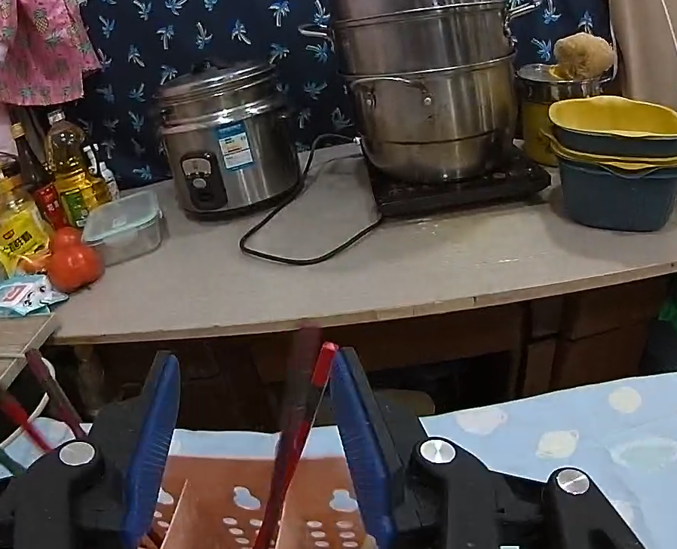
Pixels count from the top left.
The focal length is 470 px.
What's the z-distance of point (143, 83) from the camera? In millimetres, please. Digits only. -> 971
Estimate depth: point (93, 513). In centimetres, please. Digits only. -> 6.3
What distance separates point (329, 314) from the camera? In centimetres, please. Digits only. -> 53.9
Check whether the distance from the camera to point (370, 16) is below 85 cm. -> Yes
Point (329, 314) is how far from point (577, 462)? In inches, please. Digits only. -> 12.5
